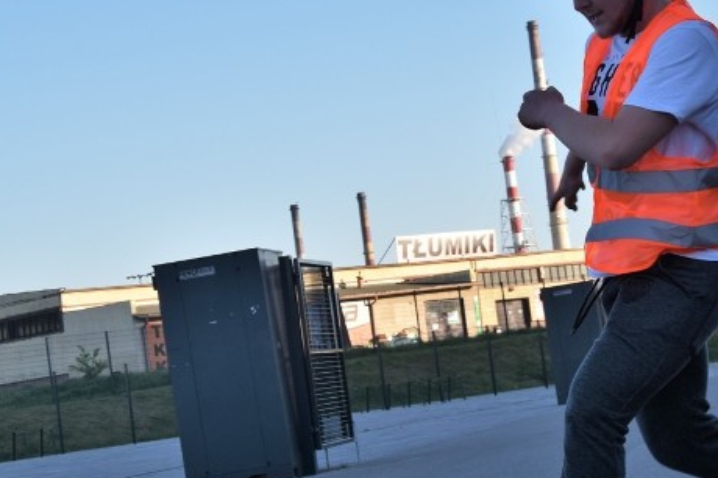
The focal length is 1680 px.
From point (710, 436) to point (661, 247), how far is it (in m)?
0.53

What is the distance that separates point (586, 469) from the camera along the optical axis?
404 cm

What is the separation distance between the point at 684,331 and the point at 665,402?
0.81 ft

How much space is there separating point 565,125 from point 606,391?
65 cm

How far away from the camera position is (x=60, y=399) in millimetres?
43796

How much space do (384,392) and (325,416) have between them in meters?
26.0

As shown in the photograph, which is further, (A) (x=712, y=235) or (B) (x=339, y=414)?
(B) (x=339, y=414)

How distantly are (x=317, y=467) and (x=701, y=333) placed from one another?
12657 millimetres

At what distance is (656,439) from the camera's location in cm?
424

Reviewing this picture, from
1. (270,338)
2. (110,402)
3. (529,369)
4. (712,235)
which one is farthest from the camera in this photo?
(529,369)

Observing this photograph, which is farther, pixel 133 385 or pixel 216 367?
pixel 133 385

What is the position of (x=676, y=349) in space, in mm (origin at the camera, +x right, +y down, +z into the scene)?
(774, 268, 4055)

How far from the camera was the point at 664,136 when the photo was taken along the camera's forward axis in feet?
13.3

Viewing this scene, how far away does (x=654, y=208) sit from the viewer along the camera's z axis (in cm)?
409

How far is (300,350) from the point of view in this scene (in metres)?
16.1

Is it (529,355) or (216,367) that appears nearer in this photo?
(216,367)

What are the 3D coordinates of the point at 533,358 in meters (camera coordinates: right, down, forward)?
(5.80, 3.98, 55.64)

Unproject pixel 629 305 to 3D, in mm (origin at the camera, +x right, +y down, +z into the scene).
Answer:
(666, 163, 4096)

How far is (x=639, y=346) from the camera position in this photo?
13.2ft

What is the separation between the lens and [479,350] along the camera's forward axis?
59.1 meters

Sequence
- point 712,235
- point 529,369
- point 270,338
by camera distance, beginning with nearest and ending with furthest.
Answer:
1. point 712,235
2. point 270,338
3. point 529,369

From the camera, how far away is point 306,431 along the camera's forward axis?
53.0 feet

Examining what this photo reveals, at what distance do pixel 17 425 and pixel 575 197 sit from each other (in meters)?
36.2
